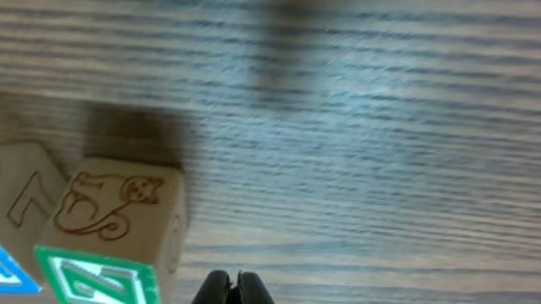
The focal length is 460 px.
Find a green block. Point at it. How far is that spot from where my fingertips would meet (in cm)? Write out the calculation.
Where the fingertips would meet: at (230, 296), depth ~ 9.5 cm
Green block: at (102, 285), depth ~ 11.3 cm
Ahead = object depth - fingertip depth = 11.3 - 9.5 = 1.8 cm
Right of the fingertips ~ -3.2 cm
Down from the fingertips ~ 0.4 cm
Distance = sqrt(ahead**2 + right**2 + down**2) = sqrt(1.8**2 + (-3.2)**2 + 0.4**2) = 3.7 cm
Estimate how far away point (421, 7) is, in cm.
8.5
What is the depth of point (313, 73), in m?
0.099
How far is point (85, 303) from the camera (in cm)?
12.1
